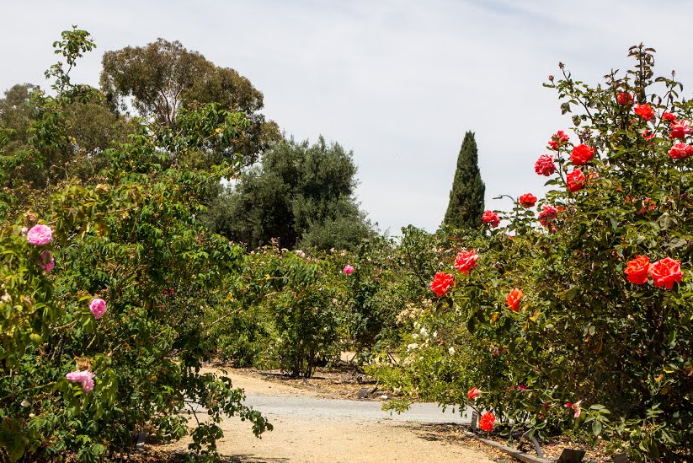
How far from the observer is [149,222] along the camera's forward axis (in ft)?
22.1

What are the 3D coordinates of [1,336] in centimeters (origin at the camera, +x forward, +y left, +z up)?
(368, 157, -48)

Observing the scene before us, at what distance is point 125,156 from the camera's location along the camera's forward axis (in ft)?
25.5

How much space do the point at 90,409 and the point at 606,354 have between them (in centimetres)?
378

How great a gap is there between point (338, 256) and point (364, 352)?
228 centimetres

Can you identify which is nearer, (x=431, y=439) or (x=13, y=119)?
(x=431, y=439)

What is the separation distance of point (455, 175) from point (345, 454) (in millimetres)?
25587

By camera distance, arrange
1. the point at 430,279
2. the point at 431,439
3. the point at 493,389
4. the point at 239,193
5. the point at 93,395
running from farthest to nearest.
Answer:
the point at 239,193 > the point at 430,279 > the point at 431,439 > the point at 493,389 > the point at 93,395

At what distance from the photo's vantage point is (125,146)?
7.73 m

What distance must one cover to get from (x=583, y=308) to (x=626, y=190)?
79 centimetres

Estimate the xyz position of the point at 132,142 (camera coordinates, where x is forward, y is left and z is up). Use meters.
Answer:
(7.85, 2.08, 0.86)

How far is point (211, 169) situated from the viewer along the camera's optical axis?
26.1 feet

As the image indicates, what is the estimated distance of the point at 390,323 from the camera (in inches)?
654

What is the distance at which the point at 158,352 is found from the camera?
712 centimetres

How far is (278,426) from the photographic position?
444 inches

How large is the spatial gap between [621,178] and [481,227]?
2.18m

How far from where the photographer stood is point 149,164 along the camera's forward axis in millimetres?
7747

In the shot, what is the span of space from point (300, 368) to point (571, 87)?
13135 mm

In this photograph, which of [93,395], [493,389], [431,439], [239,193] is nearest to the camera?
[93,395]

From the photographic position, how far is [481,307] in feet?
18.3

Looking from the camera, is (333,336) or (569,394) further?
(333,336)

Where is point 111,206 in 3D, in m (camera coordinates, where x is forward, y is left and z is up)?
(6.40, 1.86, 0.20)
